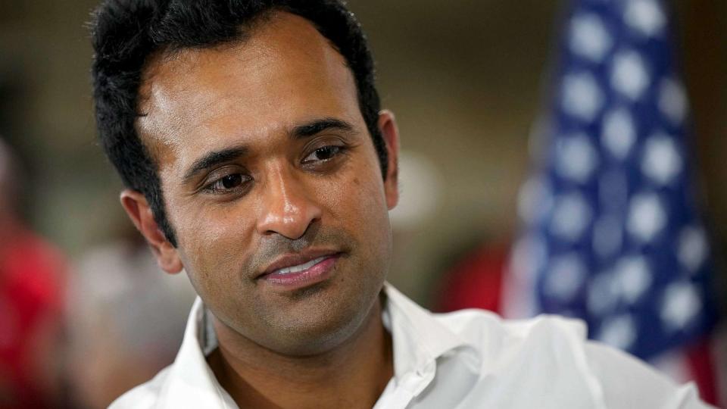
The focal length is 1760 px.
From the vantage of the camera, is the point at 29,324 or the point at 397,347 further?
the point at 29,324

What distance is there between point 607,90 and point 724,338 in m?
0.86

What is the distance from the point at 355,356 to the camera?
333cm

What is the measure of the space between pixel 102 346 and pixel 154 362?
26 cm

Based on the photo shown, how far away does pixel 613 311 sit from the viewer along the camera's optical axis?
17.4ft

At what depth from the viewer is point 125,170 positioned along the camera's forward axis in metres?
3.44

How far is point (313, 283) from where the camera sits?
9.57 feet

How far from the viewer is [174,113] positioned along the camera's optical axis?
3043 millimetres

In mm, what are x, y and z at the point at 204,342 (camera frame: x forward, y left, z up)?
(3584, 323, -282)

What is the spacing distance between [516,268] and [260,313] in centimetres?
330

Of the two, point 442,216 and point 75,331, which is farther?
point 442,216

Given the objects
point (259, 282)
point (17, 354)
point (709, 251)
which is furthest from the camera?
point (17, 354)

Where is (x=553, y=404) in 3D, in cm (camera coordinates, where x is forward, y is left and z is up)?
(330, -36, -37)

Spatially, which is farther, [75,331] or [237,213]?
[75,331]

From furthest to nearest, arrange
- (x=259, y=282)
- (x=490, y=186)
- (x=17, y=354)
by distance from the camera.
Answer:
(x=490, y=186), (x=17, y=354), (x=259, y=282)

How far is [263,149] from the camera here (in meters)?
2.92

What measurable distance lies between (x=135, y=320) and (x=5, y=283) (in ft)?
2.74

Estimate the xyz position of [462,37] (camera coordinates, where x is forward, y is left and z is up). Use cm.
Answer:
(1509, -85, 143)

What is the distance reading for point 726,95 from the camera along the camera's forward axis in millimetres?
12414

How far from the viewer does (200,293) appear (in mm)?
3187

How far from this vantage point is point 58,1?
13.4 metres

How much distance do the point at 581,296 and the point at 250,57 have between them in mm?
2552

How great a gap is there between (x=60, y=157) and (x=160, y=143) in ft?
36.4
